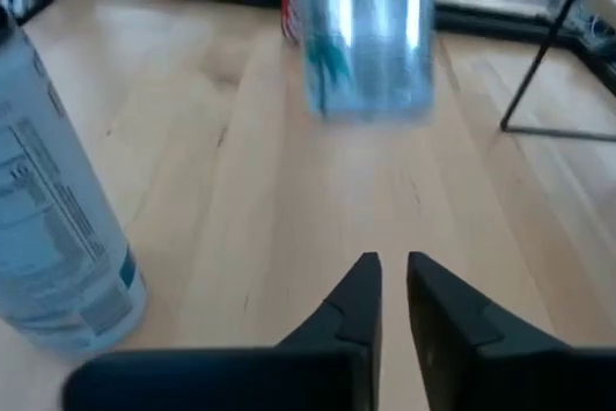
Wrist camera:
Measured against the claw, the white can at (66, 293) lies left.
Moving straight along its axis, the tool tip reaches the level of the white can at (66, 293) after 3.5 centimeters.
